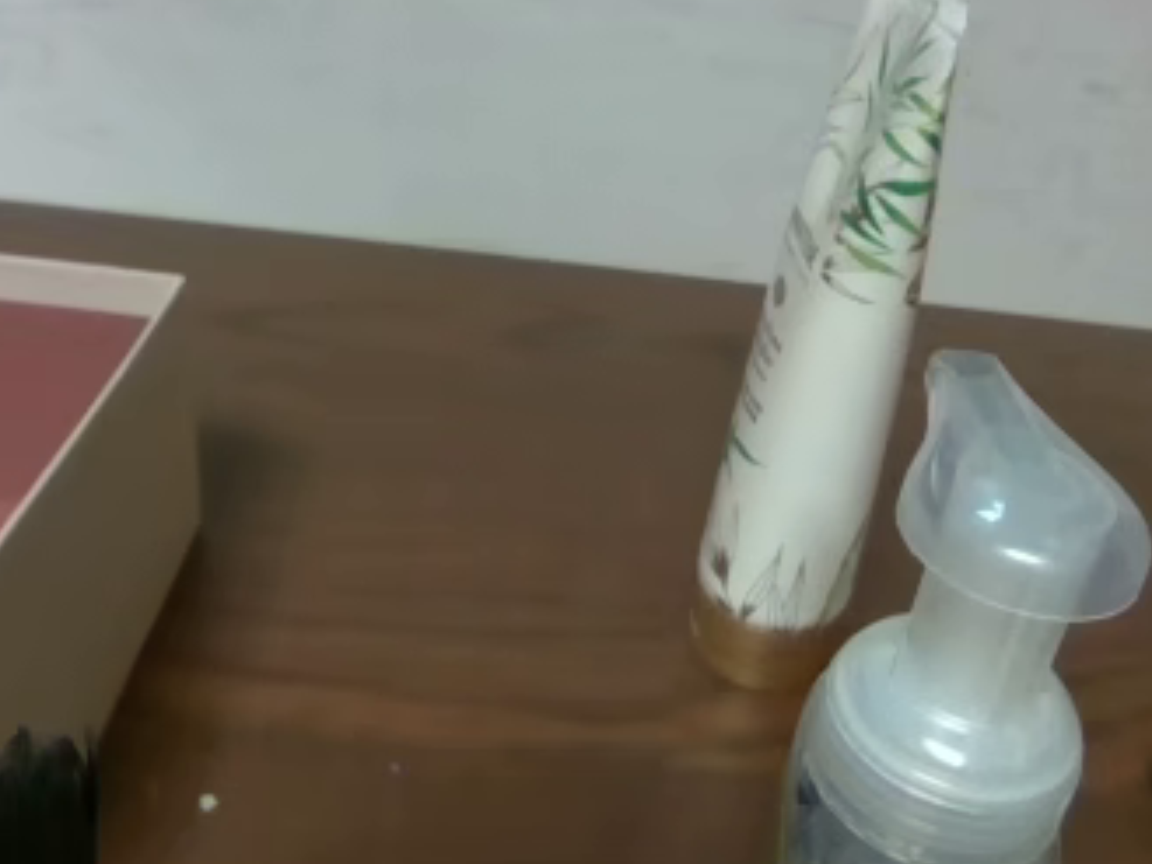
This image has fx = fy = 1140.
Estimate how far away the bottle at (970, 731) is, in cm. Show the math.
Physical size ≈ 4.1 cm
Edges: (815, 691), (1079, 760)
Size in the image = sqrt((1079 - 815)^2 + (760 - 691)^2) = 273 px
Depth = focal length * physical size / size in the image = 1140 * 4.1 / 273 = 17.1 cm
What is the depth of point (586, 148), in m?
0.58
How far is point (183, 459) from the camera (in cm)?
35.5
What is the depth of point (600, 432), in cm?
47.2
